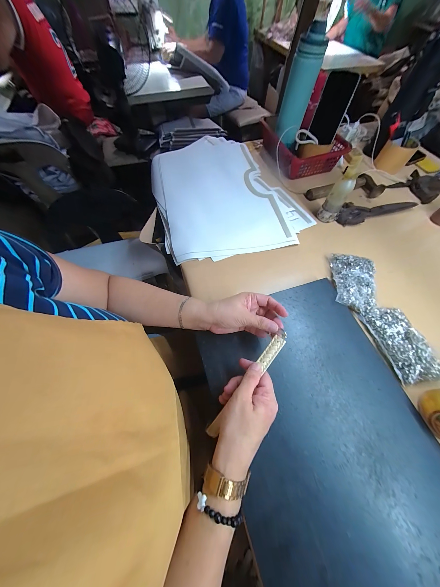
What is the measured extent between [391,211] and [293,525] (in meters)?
0.68

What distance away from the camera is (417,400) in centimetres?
30.9

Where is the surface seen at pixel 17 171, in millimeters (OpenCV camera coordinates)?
(-929, -559, 850)

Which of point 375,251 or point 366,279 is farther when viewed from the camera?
point 375,251

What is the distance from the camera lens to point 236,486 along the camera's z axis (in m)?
0.20

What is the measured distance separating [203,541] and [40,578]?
6.23 inches

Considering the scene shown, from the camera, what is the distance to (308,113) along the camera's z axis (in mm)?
571

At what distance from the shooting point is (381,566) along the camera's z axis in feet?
0.72

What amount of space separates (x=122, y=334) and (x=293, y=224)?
1.536 feet

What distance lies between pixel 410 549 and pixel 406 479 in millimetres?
69

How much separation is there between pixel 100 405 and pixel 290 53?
2.813 ft

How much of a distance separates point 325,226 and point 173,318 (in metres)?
0.46

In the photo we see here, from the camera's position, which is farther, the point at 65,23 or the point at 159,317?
the point at 65,23

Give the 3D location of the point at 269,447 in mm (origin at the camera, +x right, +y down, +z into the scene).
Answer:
(72, 222, 266)

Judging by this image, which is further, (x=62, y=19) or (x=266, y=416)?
(x=62, y=19)

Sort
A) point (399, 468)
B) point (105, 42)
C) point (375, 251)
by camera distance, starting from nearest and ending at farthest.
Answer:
point (399, 468) < point (375, 251) < point (105, 42)

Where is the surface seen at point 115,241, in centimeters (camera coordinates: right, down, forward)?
(-39.8, -19.8, 70.6)

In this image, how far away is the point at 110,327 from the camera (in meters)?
0.21

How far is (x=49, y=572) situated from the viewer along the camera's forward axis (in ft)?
0.28

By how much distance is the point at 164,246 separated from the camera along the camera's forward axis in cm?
46.9

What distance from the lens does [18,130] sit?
781 mm

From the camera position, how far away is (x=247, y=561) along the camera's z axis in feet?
1.69

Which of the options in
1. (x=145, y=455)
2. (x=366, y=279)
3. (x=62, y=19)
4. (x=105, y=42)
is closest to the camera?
(x=145, y=455)
